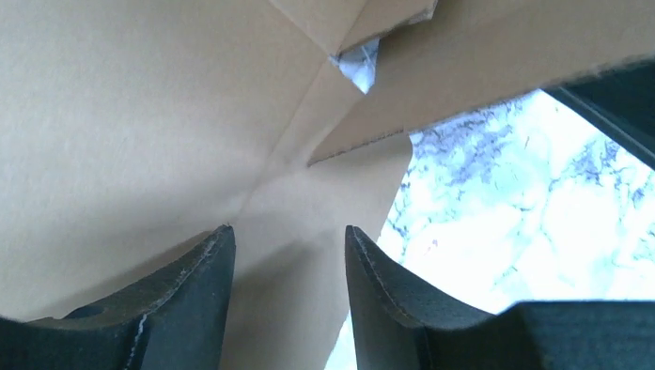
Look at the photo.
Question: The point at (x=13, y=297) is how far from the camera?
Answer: I'd estimate 4.4 inches.

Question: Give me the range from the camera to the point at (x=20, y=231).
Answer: Depth: 4.4 inches.

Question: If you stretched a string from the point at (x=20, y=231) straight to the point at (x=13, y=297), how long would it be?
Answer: Around 0.7 inches.

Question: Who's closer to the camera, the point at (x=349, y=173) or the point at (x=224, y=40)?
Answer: The point at (x=224, y=40), it seems.

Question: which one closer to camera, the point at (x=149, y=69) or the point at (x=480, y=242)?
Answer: The point at (x=149, y=69) is closest.

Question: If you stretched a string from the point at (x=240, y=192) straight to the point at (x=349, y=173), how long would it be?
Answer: They're about 2.1 inches apart.

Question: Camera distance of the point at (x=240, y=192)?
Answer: Roughly 6.1 inches.

